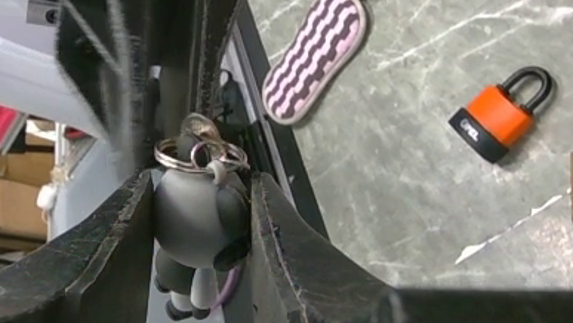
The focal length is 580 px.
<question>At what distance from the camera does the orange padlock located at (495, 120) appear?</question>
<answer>About 16.2 inches</answer>
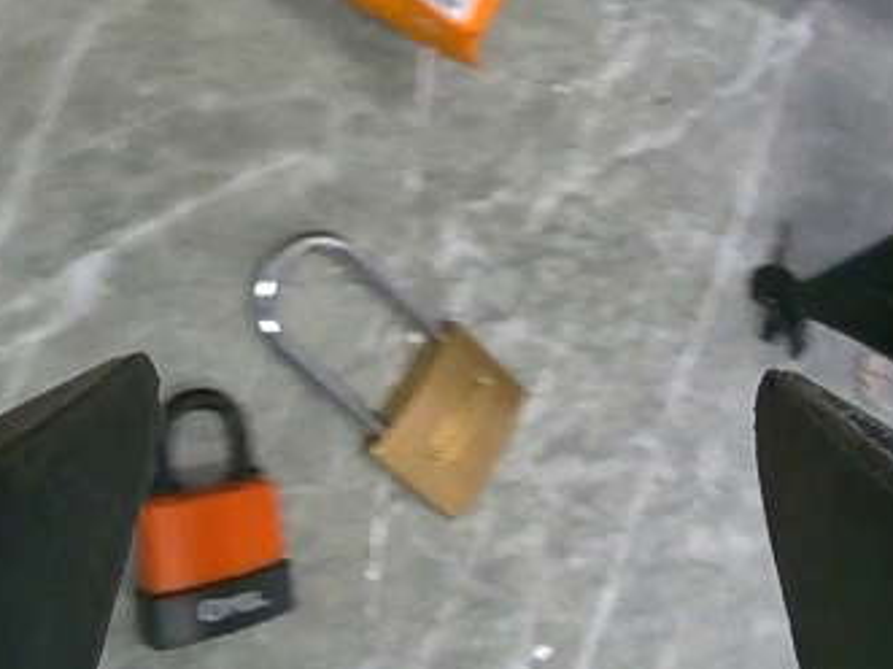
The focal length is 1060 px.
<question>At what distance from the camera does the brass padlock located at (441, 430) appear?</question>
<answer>About 14.6 inches</answer>
